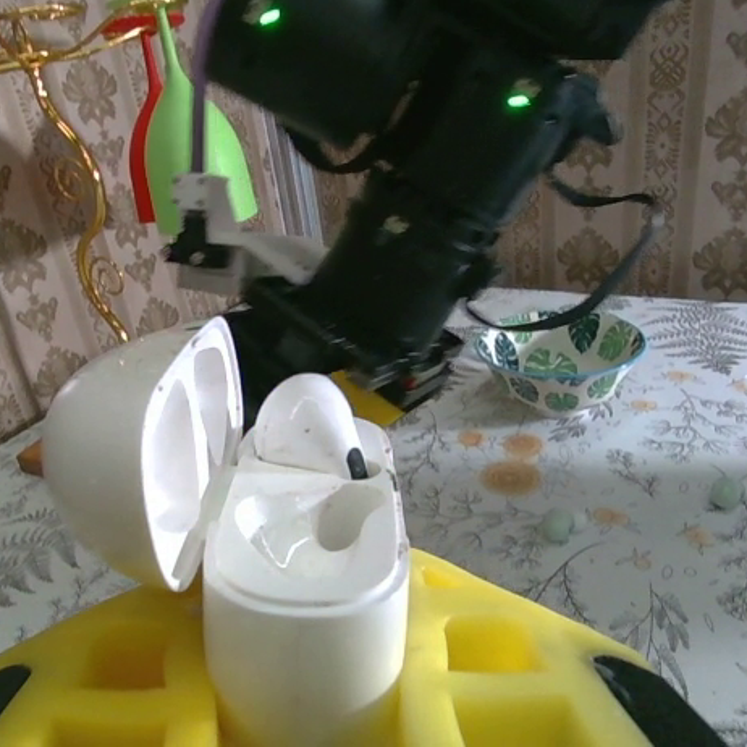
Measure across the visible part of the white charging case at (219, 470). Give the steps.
Real span ~ 4.6 cm
Endpoints: (125, 345), (394, 703)
Span in the image = sqrt((394 - 125)**2 + (703 - 345)**2) = 448 px
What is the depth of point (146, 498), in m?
0.06
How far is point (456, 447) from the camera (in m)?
0.48
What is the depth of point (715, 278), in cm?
66.2
